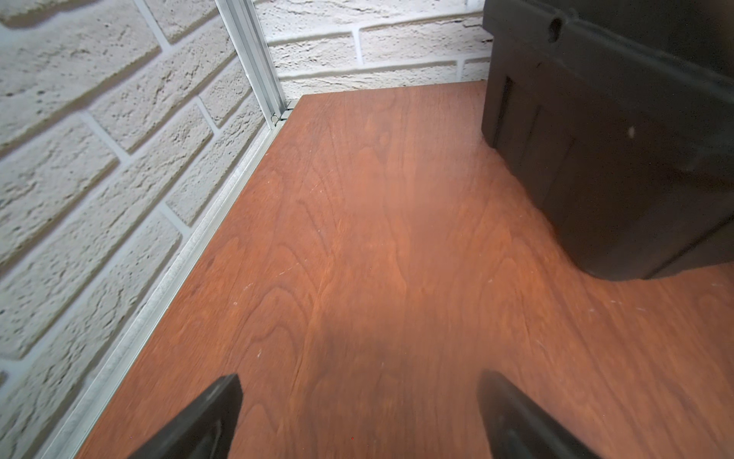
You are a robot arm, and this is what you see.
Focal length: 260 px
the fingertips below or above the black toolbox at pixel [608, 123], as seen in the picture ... below
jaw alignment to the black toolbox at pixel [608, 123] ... right: 12.1 centimetres, up: 7.7 centimetres
